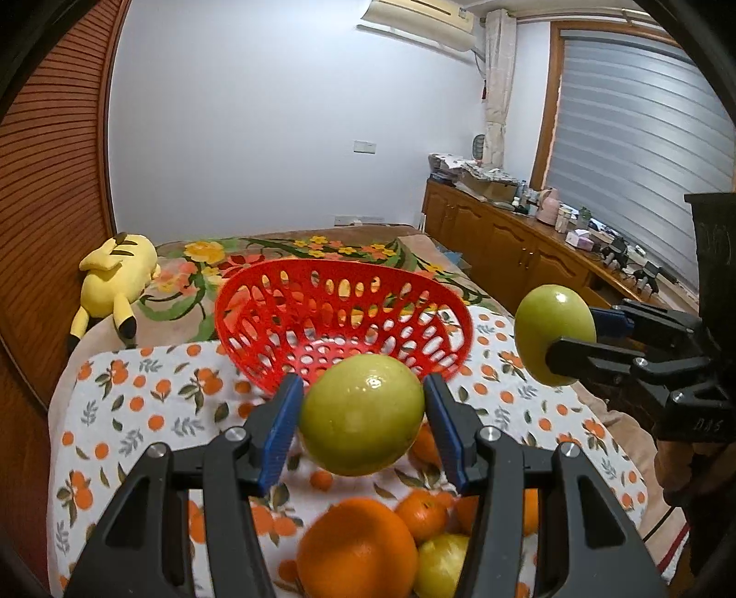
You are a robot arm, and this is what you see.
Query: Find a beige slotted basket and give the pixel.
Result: This photo doesn't show any beige slotted basket.
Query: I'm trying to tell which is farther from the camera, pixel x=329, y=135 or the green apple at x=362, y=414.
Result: pixel x=329, y=135
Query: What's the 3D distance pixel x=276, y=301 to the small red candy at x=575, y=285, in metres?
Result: I can't spot any small red candy.
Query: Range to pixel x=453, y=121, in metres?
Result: ~1.917 meters
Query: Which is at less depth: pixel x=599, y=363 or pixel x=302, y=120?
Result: pixel x=599, y=363
